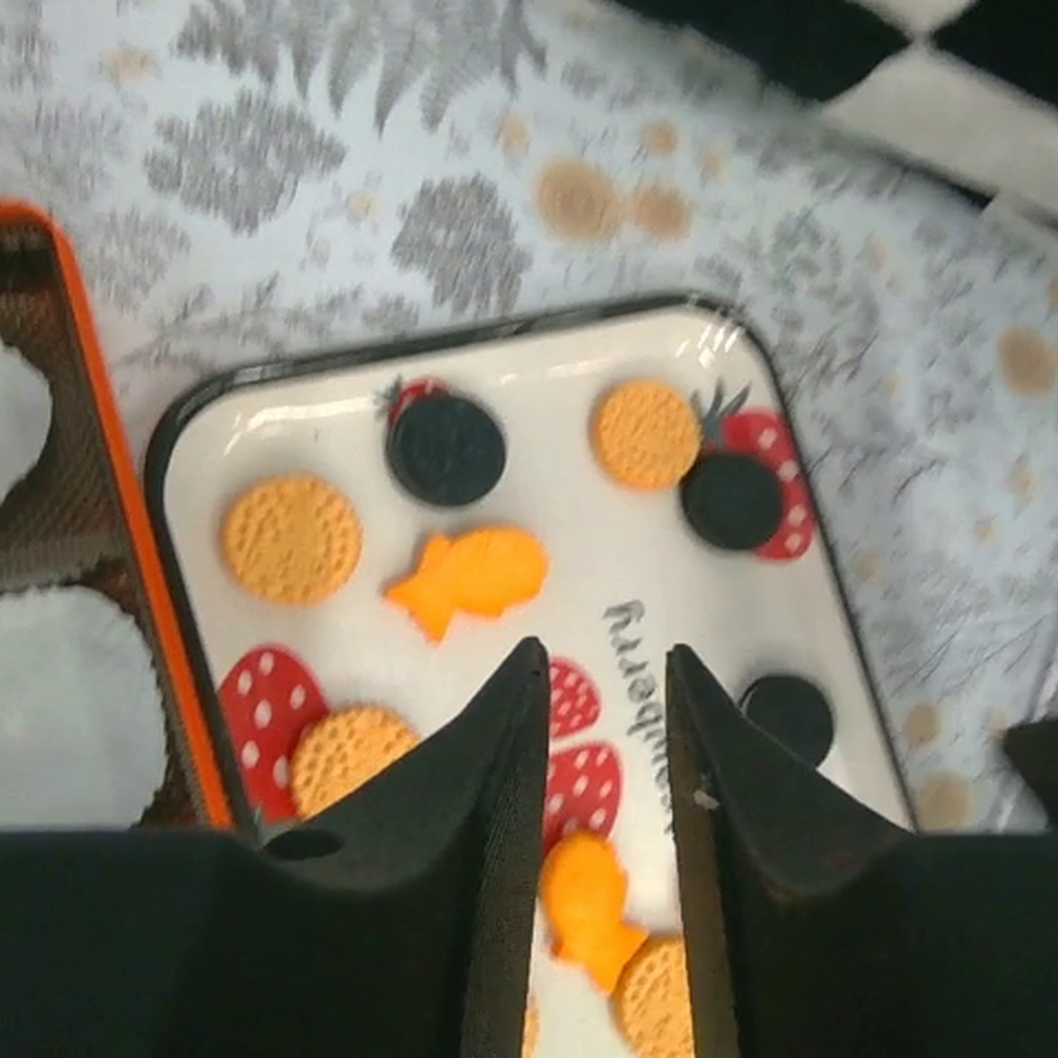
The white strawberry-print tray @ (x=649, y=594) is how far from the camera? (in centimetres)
40.5 cm

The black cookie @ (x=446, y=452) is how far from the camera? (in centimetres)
37.1 cm

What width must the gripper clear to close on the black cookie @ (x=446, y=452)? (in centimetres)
4.5 cm

